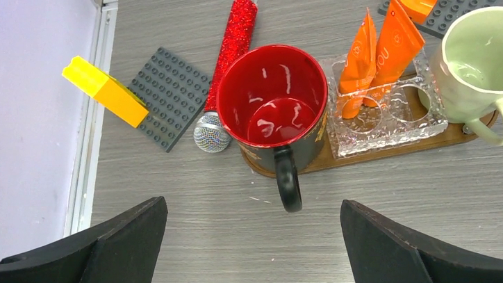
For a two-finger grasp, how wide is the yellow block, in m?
0.036
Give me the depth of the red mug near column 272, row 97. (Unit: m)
0.371
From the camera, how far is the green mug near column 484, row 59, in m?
0.326
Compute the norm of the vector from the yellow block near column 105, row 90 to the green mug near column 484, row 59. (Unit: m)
0.439
